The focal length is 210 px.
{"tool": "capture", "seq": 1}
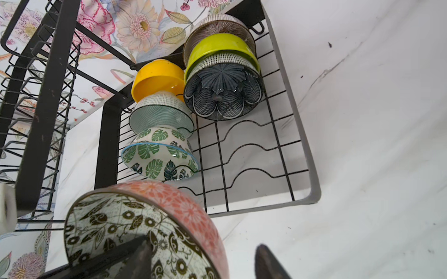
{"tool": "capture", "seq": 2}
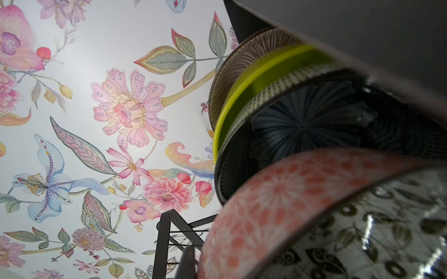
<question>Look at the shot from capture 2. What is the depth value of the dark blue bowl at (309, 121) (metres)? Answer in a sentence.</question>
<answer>From the lens, the dark blue bowl at (309, 121) is about 0.147 m away.</answer>
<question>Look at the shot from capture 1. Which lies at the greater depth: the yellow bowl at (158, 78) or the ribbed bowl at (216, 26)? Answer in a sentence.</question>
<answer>Between the yellow bowl at (158, 78) and the ribbed bowl at (216, 26), the one lying at greater depth is the yellow bowl.</answer>
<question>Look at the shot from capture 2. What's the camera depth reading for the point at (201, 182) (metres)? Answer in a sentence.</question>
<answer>As far as I can tell, the point at (201, 182) is 0.494 m from the camera.</answer>
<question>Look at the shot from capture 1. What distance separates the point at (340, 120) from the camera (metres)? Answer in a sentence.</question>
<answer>As far as I can tell, the point at (340, 120) is 0.286 m from the camera.</answer>
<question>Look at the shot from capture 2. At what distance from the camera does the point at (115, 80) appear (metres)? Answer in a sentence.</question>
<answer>The distance from the camera to the point at (115, 80) is 0.346 m.</answer>
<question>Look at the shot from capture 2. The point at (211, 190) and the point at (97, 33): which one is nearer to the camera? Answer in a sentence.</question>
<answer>Between the point at (97, 33) and the point at (211, 190), the nearer to the camera turns out to be the point at (97, 33).</answer>
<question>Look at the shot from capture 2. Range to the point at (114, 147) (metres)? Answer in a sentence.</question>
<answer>Along the camera's viewing axis, the point at (114, 147) is 0.415 m out.</answer>
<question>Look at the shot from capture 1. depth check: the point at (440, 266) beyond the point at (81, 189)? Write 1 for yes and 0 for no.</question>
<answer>0</answer>
